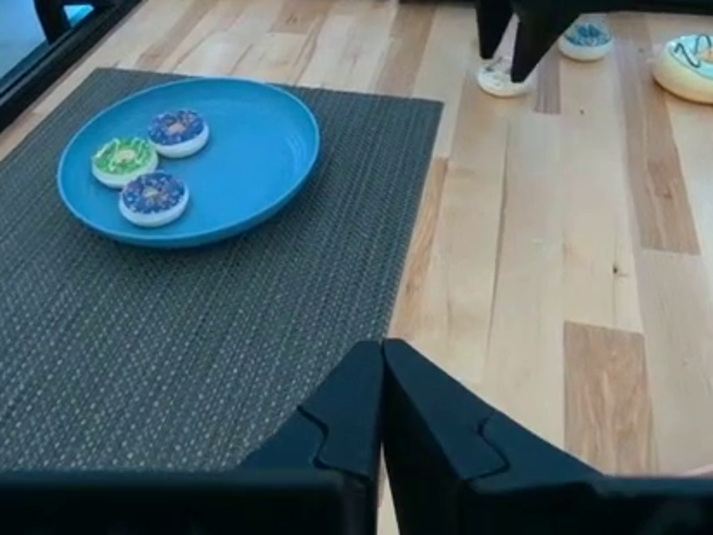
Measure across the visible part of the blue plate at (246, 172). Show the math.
True size ~ 19.5 cm
Edge pixels: (59, 189), (319, 137)
Size in pixels = sqrt((319 - 59)**2 + (189 - 137)**2) = 265 px
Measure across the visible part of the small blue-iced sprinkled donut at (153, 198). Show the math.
True size ~ 4.9 cm
Edge pixels: (120, 199), (187, 199)
Size in pixels = 187 - 120 = 67 px
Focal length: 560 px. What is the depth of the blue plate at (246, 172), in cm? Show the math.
Depth = focal length * true size / size in pixels = 560 * 19.5 / 265 = 41.2 cm
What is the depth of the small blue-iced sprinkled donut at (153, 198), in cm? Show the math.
Depth = focal length * true size / size in pixels = 560 * 4.9 / 67 = 41.0 cm
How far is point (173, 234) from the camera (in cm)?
36.3
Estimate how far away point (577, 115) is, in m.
0.49
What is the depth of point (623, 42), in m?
0.57
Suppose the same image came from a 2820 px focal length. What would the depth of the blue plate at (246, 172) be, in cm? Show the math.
Depth = focal length * true size / size in pixels = 2820 * 19.5 / 265 = 207.5 cm
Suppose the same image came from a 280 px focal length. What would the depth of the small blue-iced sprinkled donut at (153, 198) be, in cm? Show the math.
Depth = focal length * true size / size in pixels = 280 * 4.9 / 67 = 20.5 cm
